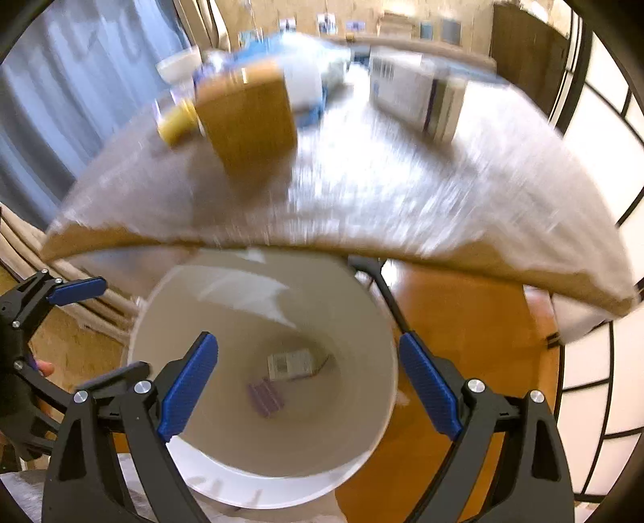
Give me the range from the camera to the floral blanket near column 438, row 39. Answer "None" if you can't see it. None
The brown box — depth? Answer "None" if you can't see it. Roughly 13.0 centimeters
what depth is the medicine box near column 291, row 364 at
Answer "None" if you can't see it. Roughly 39.4 centimeters
